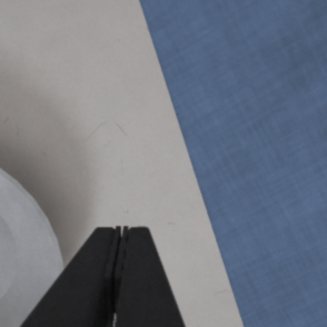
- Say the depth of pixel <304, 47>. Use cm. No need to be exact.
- ~21 centimetres
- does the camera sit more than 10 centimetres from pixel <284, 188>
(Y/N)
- Y
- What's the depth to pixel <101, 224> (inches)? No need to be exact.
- ~9 inches
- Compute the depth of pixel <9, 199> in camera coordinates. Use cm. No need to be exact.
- ~22 centimetres
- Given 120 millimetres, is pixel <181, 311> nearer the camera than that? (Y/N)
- N
